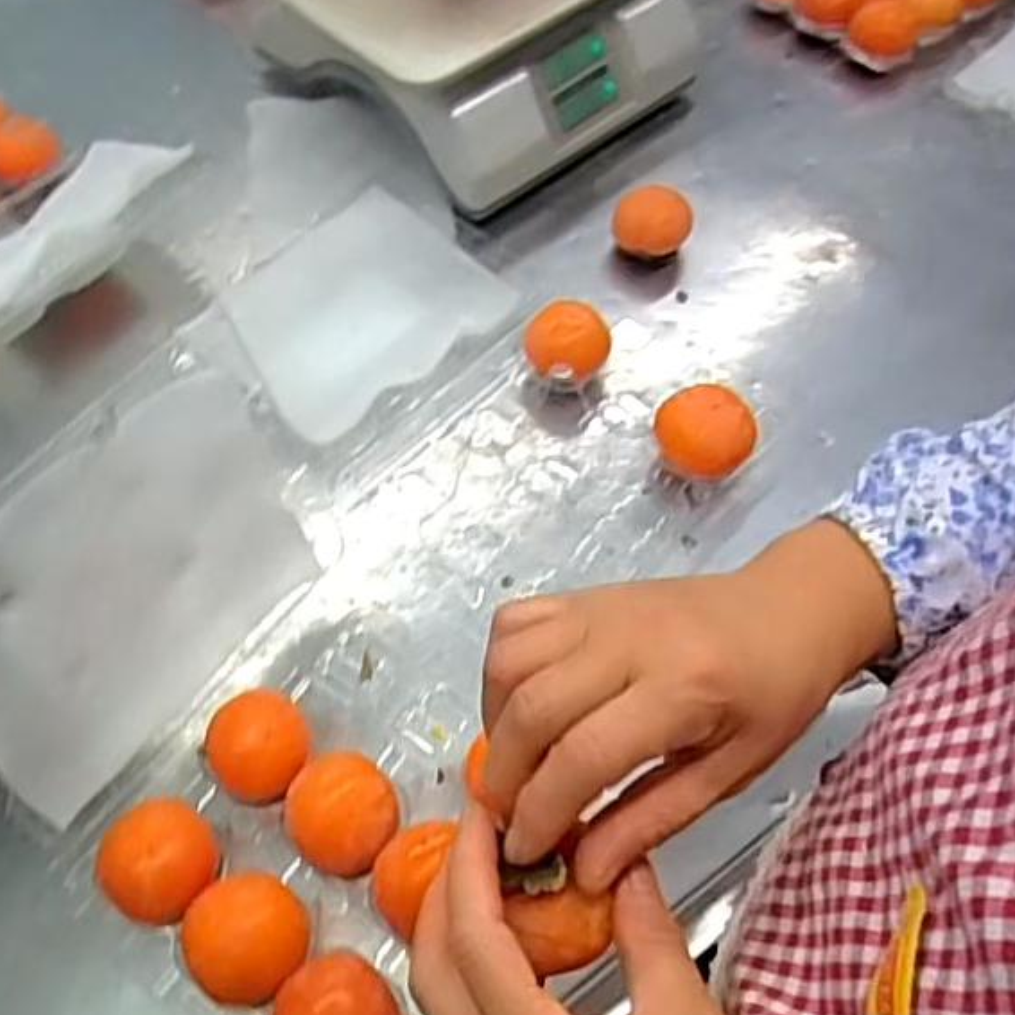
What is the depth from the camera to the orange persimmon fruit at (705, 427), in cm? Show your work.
Edges: (653, 433), (758, 433)
Actual span parallel to the image plane ≈ 6.3 cm
Span in pixels = 758 - 653 = 105 px
Focal length ≈ 1010 px
Distance from the camera = focal length * actual span / span in pixels = 1010 * 6.3 / 105 = 60.6 cm
